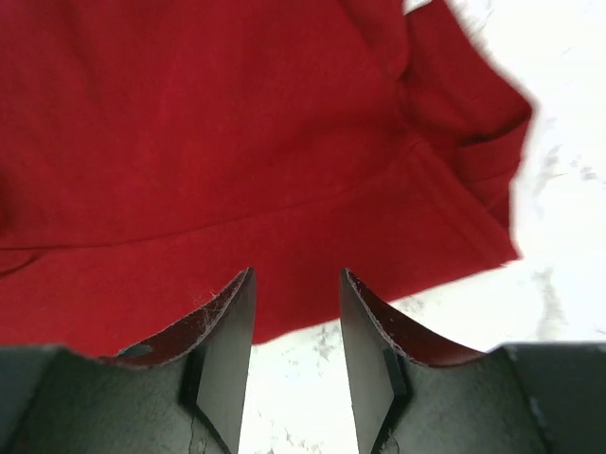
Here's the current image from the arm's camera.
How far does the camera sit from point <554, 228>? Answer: About 21 cm.
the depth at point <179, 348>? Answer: About 8 cm.
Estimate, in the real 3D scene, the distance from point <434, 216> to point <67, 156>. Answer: About 19 cm.
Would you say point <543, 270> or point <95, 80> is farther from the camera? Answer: Point <543, 270>.
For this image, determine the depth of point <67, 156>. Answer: About 18 cm.
